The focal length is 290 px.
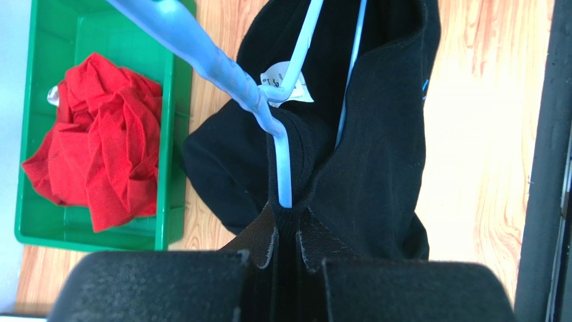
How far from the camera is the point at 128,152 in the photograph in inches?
12.68

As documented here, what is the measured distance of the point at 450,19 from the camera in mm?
330

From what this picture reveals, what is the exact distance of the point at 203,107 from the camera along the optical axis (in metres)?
0.408

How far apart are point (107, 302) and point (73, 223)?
540 mm

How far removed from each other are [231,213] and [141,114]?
5.99 inches

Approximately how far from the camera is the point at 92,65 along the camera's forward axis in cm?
39.9

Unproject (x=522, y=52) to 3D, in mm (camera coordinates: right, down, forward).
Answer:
(252, -120, 311)

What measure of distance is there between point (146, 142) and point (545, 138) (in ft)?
1.437

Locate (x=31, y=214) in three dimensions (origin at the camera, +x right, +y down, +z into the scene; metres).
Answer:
(-0.376, 0.074, 0.418)

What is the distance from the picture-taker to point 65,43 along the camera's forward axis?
456 mm

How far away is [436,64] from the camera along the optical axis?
1.089 feet

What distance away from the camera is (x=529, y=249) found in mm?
303

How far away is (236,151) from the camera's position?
313mm

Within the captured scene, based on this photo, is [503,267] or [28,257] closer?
[503,267]

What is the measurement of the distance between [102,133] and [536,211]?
1.532ft

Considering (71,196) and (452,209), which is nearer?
(452,209)

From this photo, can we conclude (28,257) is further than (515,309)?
Yes
